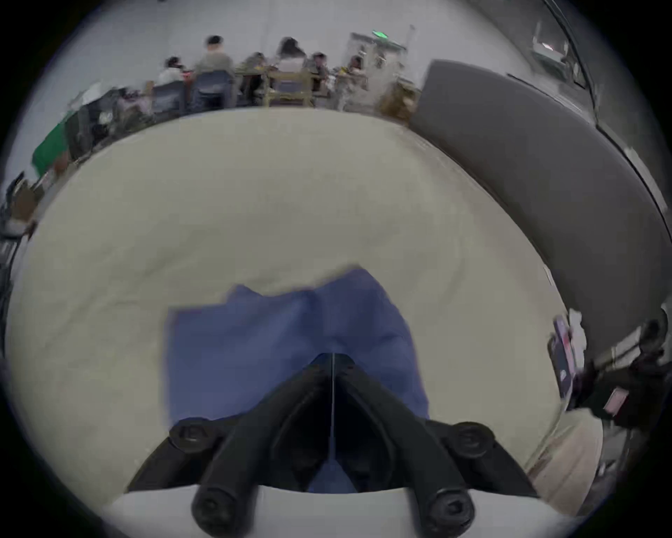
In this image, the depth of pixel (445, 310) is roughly 23.5 cm.
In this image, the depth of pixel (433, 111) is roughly 74.1 cm.
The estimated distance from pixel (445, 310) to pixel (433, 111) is 108.3 cm.
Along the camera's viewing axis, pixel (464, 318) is 23.4 cm out.
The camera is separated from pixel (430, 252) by 29.1 cm.
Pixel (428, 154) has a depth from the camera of 59.9 cm.
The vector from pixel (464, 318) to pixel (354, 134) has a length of 63.6 cm.
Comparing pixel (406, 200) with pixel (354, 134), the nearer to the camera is pixel (406, 200).
